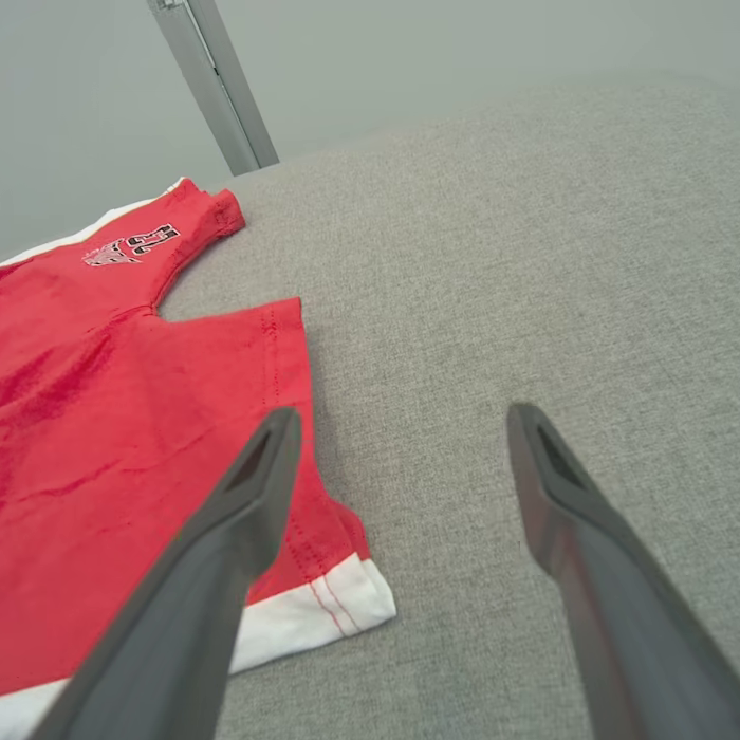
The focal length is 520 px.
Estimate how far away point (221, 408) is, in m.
0.19
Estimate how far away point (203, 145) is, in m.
0.68
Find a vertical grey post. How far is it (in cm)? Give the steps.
Location: (195, 30)
Edges: (191, 91), (240, 67)
Span in the image = √((240 - 191)² + (91 - 67)²) = 55 px
Real span ≈ 6.7 cm
Depth = focal length · real span / span in the image = 520 · 6.7 / 55 = 63.3 cm
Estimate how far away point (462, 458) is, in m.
0.17
